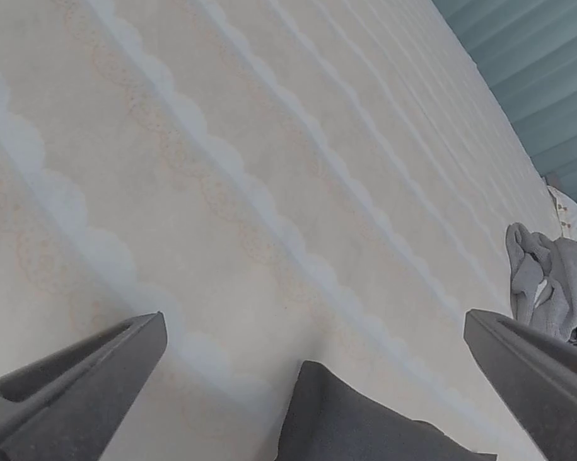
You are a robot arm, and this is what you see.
Prompt: Of the two, the spot at pixel column 156, row 33 and the spot at pixel column 547, row 96, which one is farther back?
Options: the spot at pixel column 156, row 33 | the spot at pixel column 547, row 96
Response: the spot at pixel column 547, row 96

Prompt: I'm trying to figure out if the spot at pixel column 474, row 108 or the spot at pixel column 412, row 196 is closer to the camera. Which?
Options: the spot at pixel column 474, row 108 | the spot at pixel column 412, row 196
Response: the spot at pixel column 412, row 196

Prompt: Identify the one closer to the camera: the spot at pixel column 125, row 348 or the spot at pixel column 417, row 113.
Options: the spot at pixel column 417, row 113 | the spot at pixel column 125, row 348
Response: the spot at pixel column 125, row 348

Prompt: How far is the spot at pixel column 317, row 7 from where the picture was taken?
Options: 28 cm | 60 cm
Response: 28 cm

Prompt: how far is it the spot at pixel column 156, row 33 to the spot at pixel column 317, row 7
Options: 20 cm | 11 cm
Response: 20 cm

